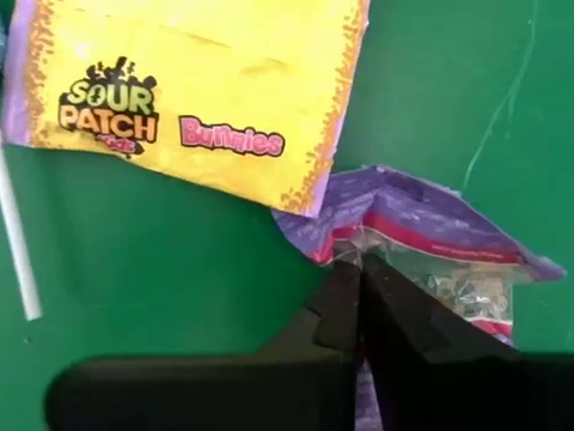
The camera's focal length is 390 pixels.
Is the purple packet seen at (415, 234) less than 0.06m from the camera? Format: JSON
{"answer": false}

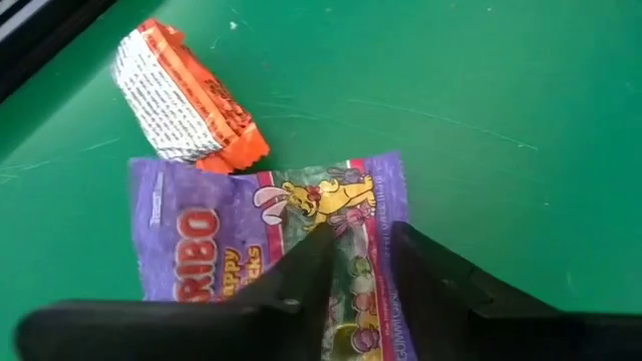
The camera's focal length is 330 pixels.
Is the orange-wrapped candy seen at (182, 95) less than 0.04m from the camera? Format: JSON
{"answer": false}

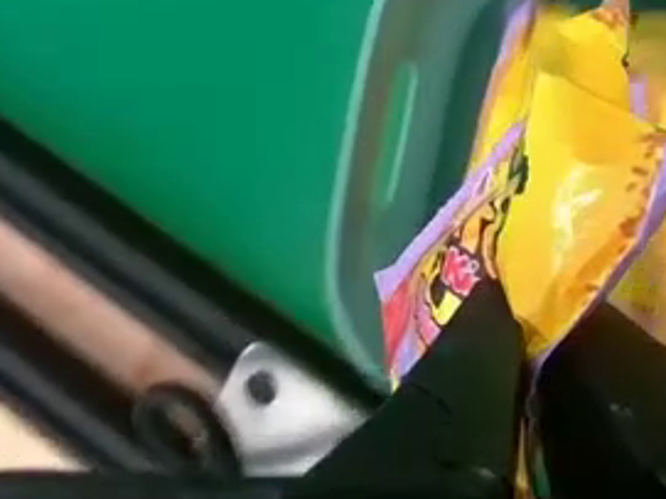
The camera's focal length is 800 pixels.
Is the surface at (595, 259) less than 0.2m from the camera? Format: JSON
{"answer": true}

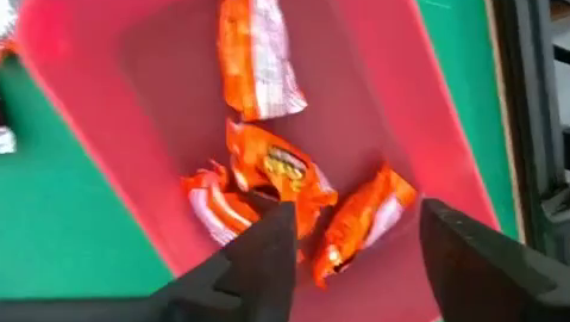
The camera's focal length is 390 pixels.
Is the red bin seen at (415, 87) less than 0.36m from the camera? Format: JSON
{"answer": true}

